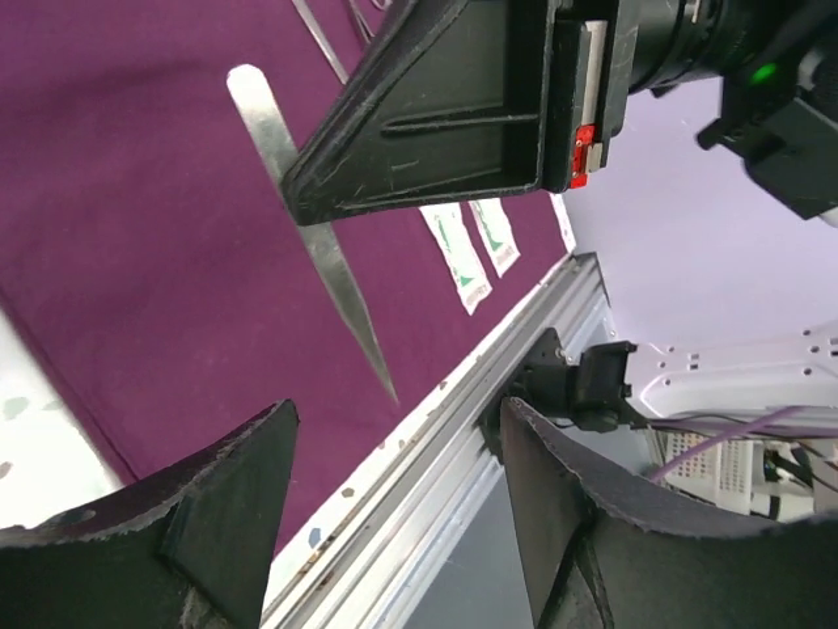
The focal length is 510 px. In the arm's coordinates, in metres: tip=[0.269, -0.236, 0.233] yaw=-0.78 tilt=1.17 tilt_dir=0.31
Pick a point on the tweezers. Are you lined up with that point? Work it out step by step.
Tweezers: at (338, 282)
Where the gripper would land if lowered vertically: (133, 388)
Gap right in the picture ≈ 0.000 m
Gap up in the picture ≈ 0.039 m
Picture right, in the arm's axes = (cos(yaw), sin(yaw)) = (cos(-0.78), sin(-0.78)) = (0.711, -0.703)
Picture up, in the arm's axes = (-sin(yaw), cos(yaw)) = (0.703, 0.711)
Move = gap right × picture right + gap up × picture up = 0.000 × (0.711, -0.703) + 0.039 × (0.703, 0.711) = (0.027, 0.028) m
Target = tip + move = (0.269, -0.236) + (0.027, 0.028) = (0.296, -0.208) m
Distance to move = √(0.027² + 0.028²) = 0.039 m
Lined up (within 0.02 m)? 0.039 ≥ 0.02, so no
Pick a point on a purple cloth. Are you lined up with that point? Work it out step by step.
Purple cloth: at (166, 300)
Where the gripper would land if lowered vertically: (133, 388)
Gap right in the picture ≈ 0.016 m
Gap up in the picture ≈ 0.054 m
Picture right, in the arm's axes = (cos(yaw), sin(yaw)) = (cos(-0.78), sin(-0.78)) = (0.711, -0.703)
Picture up, in the arm's axes = (-sin(yaw), cos(yaw)) = (0.703, 0.711)
Move = gap right × picture right + gap up × picture up = 0.016 × (0.711, -0.703) + 0.054 × (0.703, 0.711) = (0.049, 0.027) m
Target = tip + move = (0.269, -0.236) + (0.049, 0.027) = (0.318, -0.209) m
Distance to move = √(0.049² + 0.027²) = 0.056 m
Lined up (within 0.02 m)? 0.056 ≥ 0.02, so no
